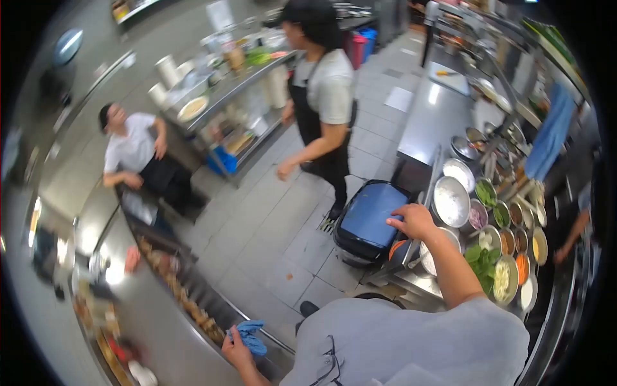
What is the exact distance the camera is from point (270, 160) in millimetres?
1936

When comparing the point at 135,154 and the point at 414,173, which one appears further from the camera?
the point at 135,154

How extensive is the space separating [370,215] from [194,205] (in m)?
1.665

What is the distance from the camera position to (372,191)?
1012mm

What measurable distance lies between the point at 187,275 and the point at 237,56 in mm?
1965

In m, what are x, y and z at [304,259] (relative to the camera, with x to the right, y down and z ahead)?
(0.000, 0.500, 1.497)

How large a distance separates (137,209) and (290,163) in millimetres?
1198

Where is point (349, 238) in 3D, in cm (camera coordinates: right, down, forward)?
(21.5, 20.6, 92.9)

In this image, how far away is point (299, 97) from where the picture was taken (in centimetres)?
77.0

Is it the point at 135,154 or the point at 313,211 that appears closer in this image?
the point at 135,154

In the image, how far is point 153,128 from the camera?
1.168 meters

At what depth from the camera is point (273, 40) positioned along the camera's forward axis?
1526mm

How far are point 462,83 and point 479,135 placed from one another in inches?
32.07

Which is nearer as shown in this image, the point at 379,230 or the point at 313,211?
the point at 379,230

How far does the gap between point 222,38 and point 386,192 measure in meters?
2.097

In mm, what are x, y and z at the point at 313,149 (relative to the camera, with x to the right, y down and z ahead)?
(35, -188, 793)

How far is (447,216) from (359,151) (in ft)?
4.728

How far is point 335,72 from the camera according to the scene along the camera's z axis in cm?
56.3

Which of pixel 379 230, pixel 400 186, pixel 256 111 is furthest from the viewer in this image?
pixel 256 111

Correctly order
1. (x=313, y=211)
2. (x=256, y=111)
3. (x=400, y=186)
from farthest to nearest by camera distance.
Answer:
1. (x=256, y=111)
2. (x=313, y=211)
3. (x=400, y=186)

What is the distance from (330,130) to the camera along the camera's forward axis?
0.707 m

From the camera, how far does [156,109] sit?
123.4 cm

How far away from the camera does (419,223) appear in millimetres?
443
